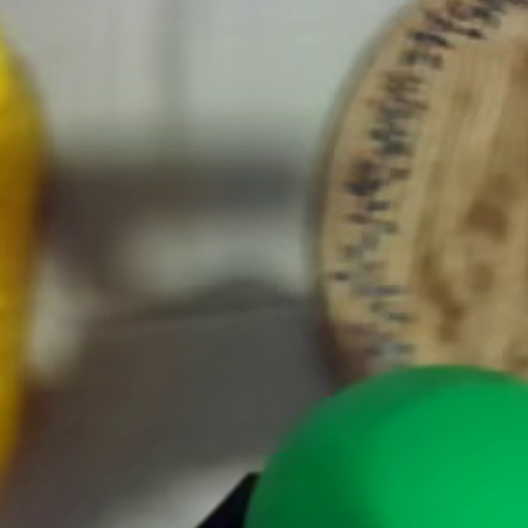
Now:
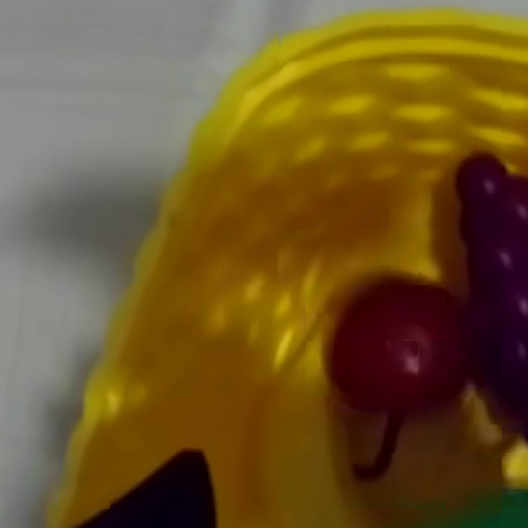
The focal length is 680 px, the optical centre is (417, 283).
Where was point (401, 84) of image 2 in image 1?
out of view
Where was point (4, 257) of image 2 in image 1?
out of view
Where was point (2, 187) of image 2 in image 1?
out of view
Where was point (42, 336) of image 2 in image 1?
out of view
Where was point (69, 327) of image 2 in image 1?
out of view
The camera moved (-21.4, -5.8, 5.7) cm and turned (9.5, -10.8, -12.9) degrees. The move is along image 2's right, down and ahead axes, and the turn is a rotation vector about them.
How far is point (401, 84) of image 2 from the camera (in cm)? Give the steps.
In image 1: out of view, so can't triangulate
Estimated depth ≈ 20.5 cm
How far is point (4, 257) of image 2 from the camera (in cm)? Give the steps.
In image 1: out of view, so can't triangulate
Estimated depth ≈ 28.7 cm
